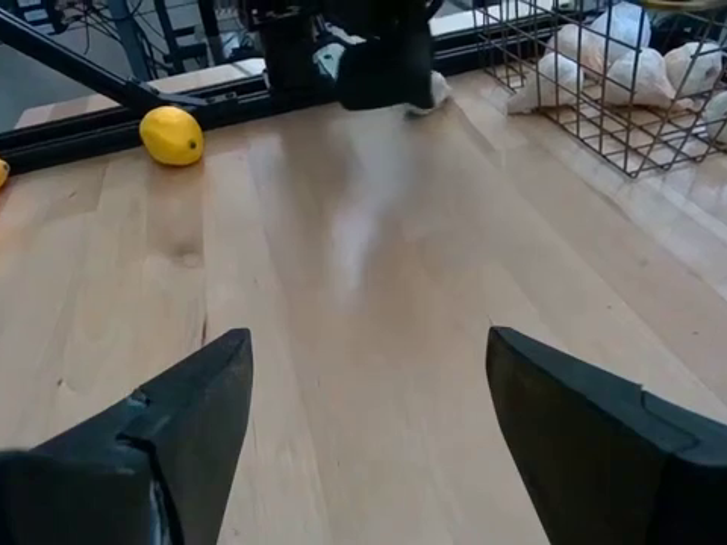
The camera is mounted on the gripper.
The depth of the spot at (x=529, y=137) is 0.429 m.
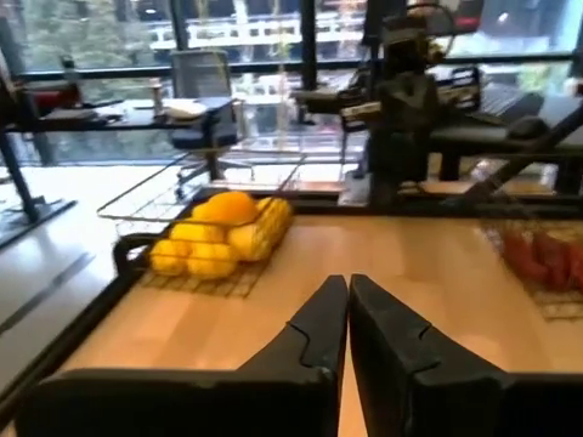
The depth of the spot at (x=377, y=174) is 0.695 m.
